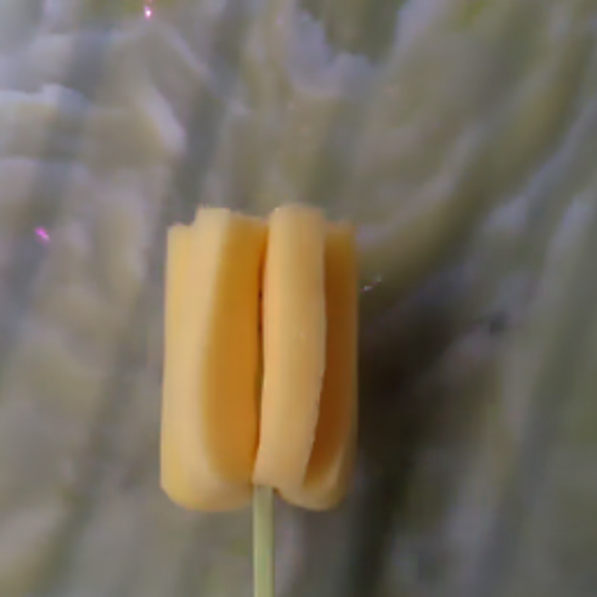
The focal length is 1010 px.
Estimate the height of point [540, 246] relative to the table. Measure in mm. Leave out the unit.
0

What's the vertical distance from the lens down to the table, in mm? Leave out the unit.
289

